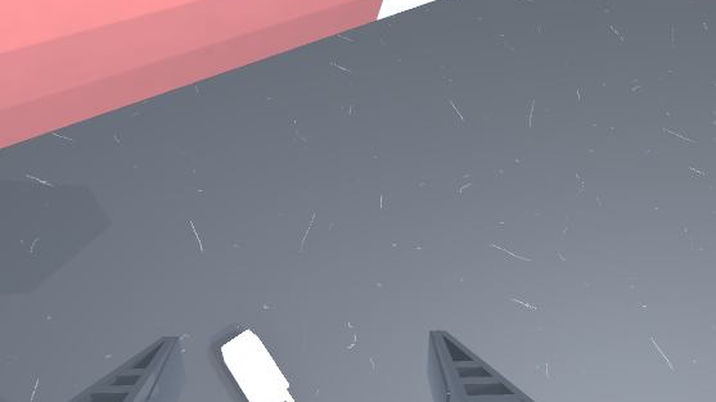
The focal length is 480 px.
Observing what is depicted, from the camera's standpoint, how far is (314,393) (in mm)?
235

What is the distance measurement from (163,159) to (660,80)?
39.1 cm

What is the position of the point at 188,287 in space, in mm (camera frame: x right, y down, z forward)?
(-86, 44, 244)

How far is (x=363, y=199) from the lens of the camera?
290mm

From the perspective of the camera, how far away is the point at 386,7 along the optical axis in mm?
1447

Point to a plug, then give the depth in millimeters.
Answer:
[257,376], 225 millimeters

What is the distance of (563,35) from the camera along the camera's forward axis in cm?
40.4

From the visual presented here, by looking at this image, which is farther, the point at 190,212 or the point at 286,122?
the point at 286,122

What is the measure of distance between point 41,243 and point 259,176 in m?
0.114

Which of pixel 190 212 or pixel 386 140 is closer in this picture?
pixel 190 212

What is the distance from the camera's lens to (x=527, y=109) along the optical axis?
0.355 m

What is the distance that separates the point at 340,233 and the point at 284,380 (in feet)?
0.281

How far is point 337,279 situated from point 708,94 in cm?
36.3

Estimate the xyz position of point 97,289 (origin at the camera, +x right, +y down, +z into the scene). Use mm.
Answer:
(-127, 43, 234)

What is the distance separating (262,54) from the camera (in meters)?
0.860

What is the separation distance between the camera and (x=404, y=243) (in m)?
0.283

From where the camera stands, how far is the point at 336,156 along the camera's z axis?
0.984 ft
